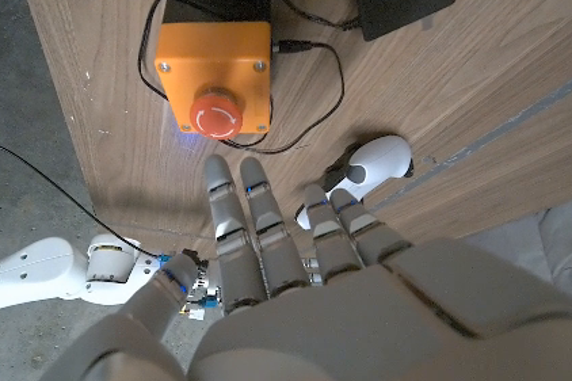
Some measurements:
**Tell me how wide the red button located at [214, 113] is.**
about 1.5 in

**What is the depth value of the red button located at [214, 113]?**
about 8.5 in

